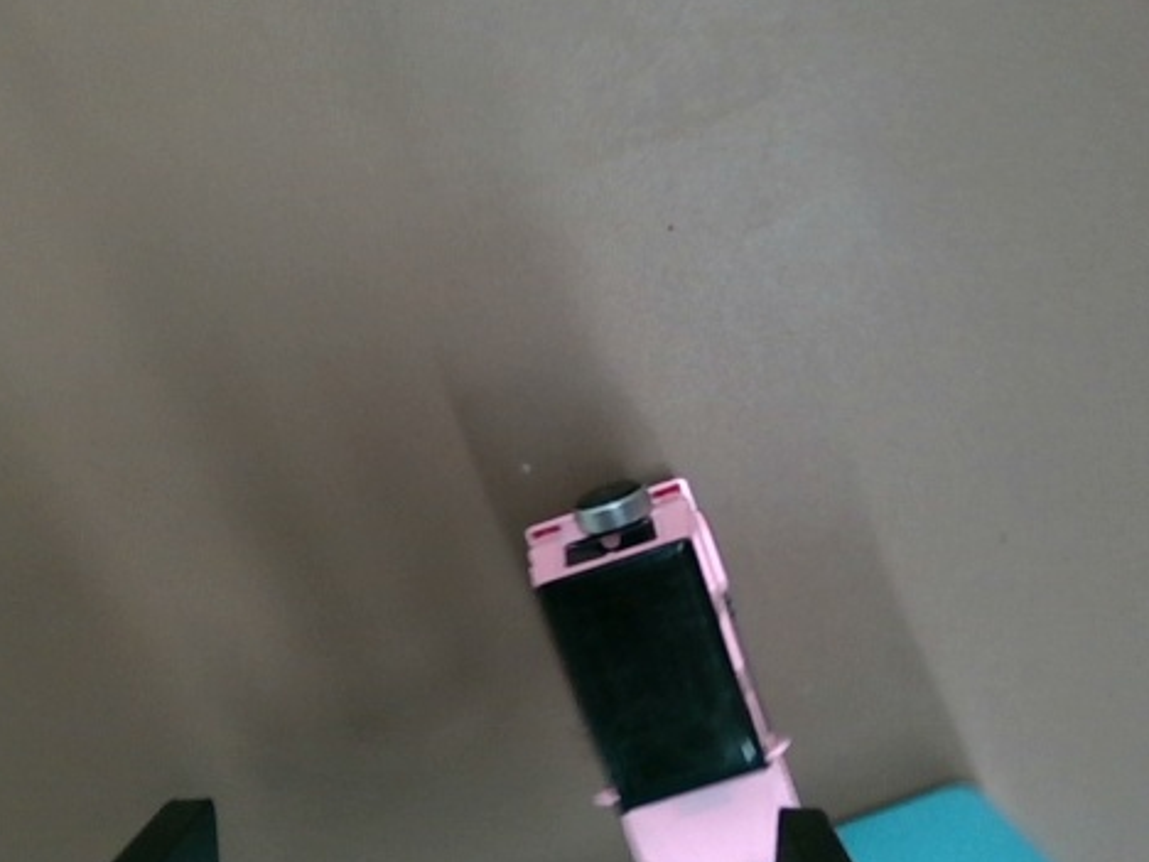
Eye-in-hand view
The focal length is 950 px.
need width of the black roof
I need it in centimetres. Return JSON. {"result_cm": 4.2}
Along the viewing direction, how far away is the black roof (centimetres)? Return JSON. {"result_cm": 24.6}
